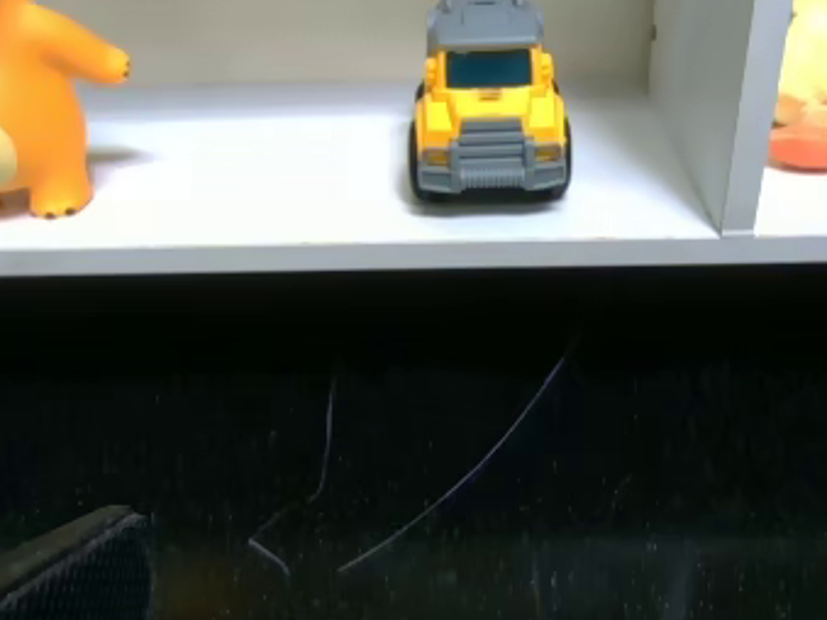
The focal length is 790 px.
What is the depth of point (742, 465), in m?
0.32
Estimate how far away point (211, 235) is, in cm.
30.2
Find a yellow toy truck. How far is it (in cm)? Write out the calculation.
Pixel: (491, 123)
Opposite edges: (418, 92), (559, 92)
Size in pixels = 559 − 418 = 141 px
True size ≈ 5.3 cm
Distance = focal length × true size / size in pixels = 790 × 5.3 / 141 = 29.7 cm
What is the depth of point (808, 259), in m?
0.29
